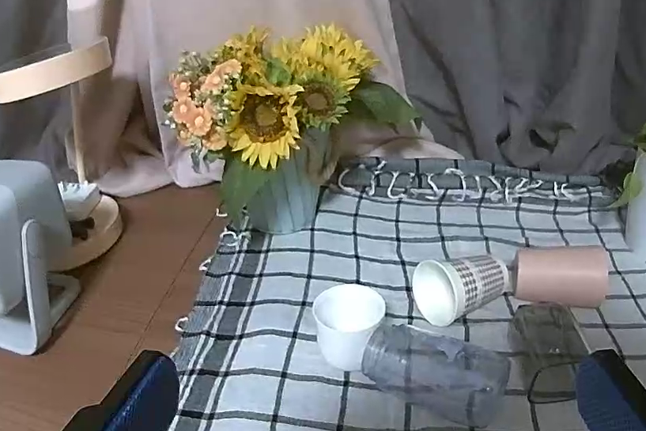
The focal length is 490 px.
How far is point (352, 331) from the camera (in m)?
0.420
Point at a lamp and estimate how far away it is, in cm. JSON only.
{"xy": [54, 75], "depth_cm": 46.5}
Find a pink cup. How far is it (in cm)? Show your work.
Pixel: (562, 277)
Endpoints: (560, 305), (563, 246)
Apparent size = sqrt((563 - 560)^2 + (305 - 246)^2) = 59 px
True size ≈ 6.7 cm
Distance from the camera = focal length * true size / apparent size = 490 * 6.7 / 59 = 55.6 cm
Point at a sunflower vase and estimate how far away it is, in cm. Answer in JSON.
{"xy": [280, 194], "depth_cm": 62.6}
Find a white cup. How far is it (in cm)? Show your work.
Pixel: (347, 324)
Endpoints: (325, 361), (360, 285)
Apparent size = sqrt((360 - 325)^2 + (361 - 285)^2) = 84 px
True size ≈ 8.2 cm
Distance from the camera = focal length * true size / apparent size = 490 * 8.2 / 84 = 47.8 cm
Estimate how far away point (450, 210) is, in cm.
73.0
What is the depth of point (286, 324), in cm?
50.9
